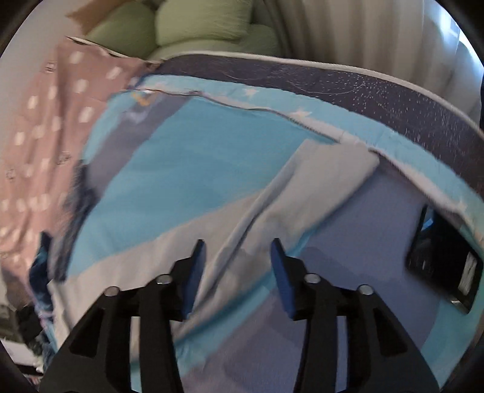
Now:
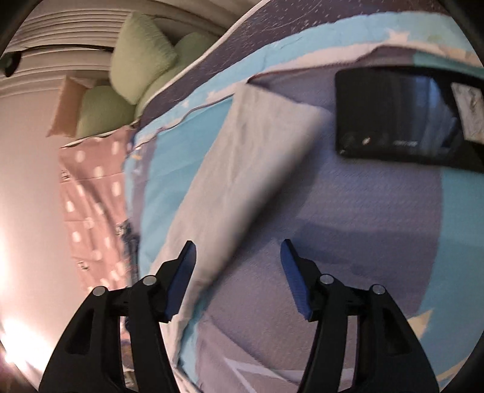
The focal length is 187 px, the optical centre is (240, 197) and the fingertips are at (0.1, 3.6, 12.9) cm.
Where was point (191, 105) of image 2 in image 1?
[258, 100]
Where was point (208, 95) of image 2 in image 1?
[294, 110]
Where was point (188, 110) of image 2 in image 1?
[255, 104]
